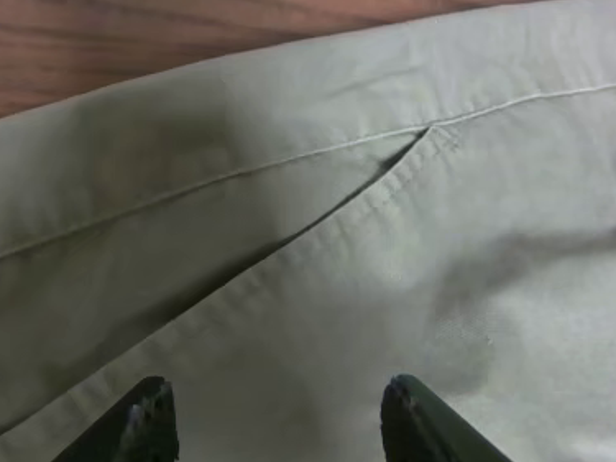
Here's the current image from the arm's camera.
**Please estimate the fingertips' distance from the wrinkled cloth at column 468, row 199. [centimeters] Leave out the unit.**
12.2

